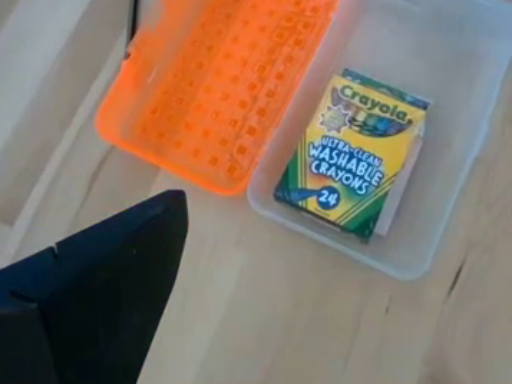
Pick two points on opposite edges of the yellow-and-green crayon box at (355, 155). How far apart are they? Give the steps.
Actual size ≈ 10.5 cm
Opposite edges: (325, 221), (387, 87)
Size in pixels = √((387 - 325)² + (221 - 87)²) = 148 px
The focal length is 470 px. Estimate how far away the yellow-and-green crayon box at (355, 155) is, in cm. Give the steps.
Depth = focal length · actual size / size in pixels = 470 · 10.5 / 148 = 33.3 cm
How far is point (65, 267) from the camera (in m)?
0.070
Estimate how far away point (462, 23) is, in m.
0.372
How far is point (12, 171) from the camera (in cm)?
38.7
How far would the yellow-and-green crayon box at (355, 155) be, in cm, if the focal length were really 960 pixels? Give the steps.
Depth = focal length · actual size / size in pixels = 960 · 10.5 / 148 = 68.1 cm
